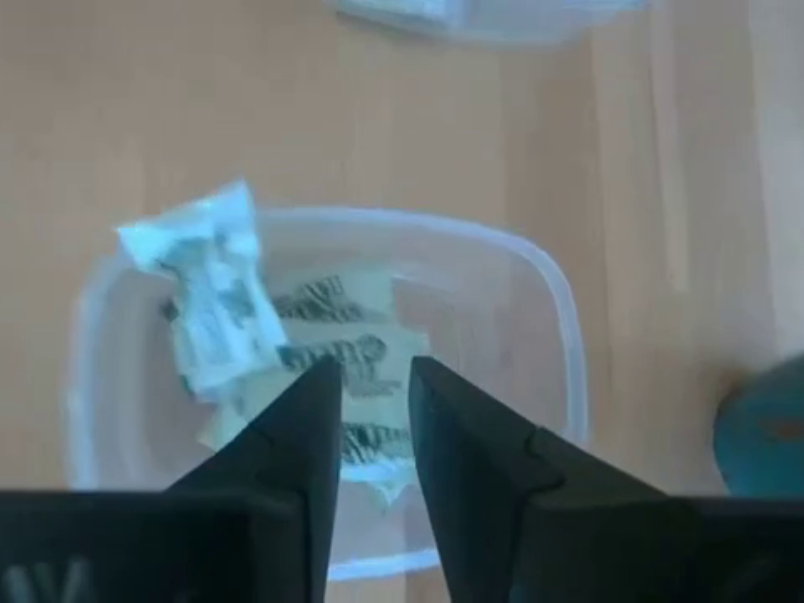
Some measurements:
The remaining forward travel before the fingers are even with the packet-filled bin near (546, 362) is 100 mm.
Relative to my fingers, the packet-filled bin near (546, 362) is on my right.
